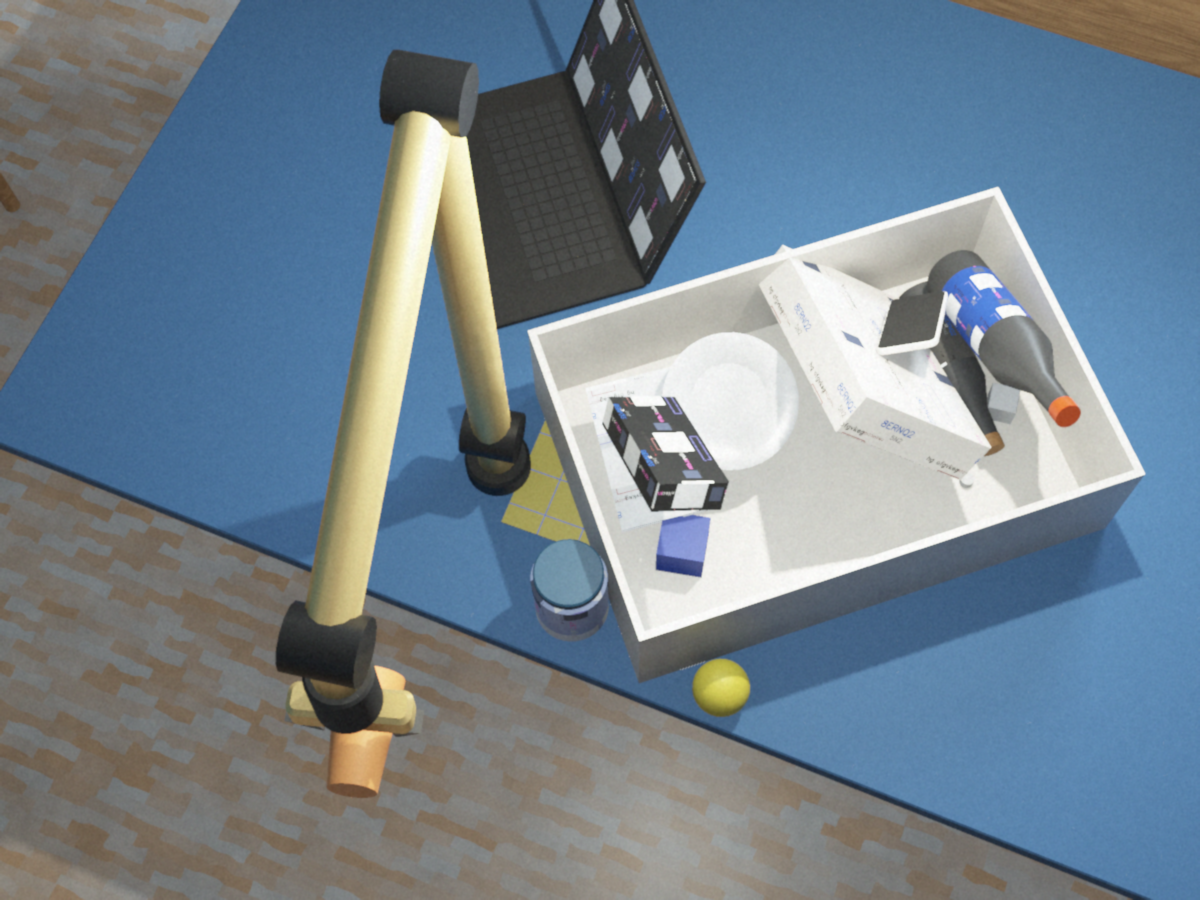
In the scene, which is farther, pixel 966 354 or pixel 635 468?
pixel 966 354

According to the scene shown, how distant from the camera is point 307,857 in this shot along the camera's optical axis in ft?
8.193

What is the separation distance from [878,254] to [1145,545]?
47.9 cm

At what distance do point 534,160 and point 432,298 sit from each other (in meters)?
0.241

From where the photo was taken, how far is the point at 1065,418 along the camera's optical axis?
1807mm

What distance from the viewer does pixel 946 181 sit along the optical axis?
2.199 metres

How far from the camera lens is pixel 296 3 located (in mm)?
2338

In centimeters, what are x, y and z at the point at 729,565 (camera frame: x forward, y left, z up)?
(198.3, -15.6, -14.0)

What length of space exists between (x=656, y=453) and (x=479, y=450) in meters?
0.238

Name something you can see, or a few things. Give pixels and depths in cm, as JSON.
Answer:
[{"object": "bottle", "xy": [1001, 332], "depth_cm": 188.4}, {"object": "plate", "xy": [736, 397], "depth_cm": 195.5}]

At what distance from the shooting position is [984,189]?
7.193 ft

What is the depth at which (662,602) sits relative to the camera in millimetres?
1966

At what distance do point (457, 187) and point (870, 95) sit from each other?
0.997 meters

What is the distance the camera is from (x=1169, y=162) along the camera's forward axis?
7.231 feet

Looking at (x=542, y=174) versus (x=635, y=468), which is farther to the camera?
(x=542, y=174)

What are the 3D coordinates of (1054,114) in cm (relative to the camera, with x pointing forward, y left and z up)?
(223.8, -62.0, 45.7)

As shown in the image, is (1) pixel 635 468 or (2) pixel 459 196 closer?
(2) pixel 459 196

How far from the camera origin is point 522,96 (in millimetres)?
2252
